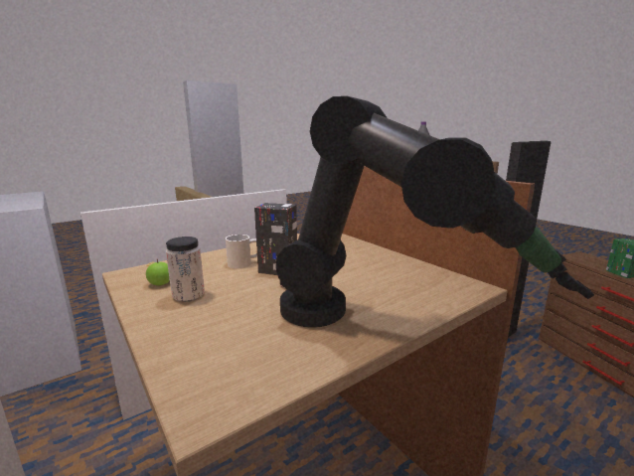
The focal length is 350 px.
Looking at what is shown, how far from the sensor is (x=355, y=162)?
23.09 inches

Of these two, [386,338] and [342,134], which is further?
[386,338]

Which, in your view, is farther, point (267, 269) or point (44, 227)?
point (44, 227)

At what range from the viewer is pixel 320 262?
2.068 feet

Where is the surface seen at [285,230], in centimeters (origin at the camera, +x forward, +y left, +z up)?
(87.2, 7.7, 2.0)

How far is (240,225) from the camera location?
1.483 m

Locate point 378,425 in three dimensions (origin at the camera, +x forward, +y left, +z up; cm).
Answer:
(132.3, -23.1, -70.6)

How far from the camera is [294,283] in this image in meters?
0.666

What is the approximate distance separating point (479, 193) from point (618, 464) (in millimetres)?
1408

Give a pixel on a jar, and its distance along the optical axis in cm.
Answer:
[185, 268], 75.0 cm

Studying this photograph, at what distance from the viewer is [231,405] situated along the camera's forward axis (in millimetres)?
482

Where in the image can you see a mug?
[238,250]

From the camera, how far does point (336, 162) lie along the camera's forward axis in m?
0.567

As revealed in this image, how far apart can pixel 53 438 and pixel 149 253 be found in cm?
77.0

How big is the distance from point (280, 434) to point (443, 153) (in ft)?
4.136

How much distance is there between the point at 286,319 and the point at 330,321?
8.6cm

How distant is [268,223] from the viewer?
0.880 metres

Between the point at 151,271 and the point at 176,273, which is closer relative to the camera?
the point at 176,273

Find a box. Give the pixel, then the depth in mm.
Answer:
[273,233], 884 mm

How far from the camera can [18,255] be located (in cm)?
142.4
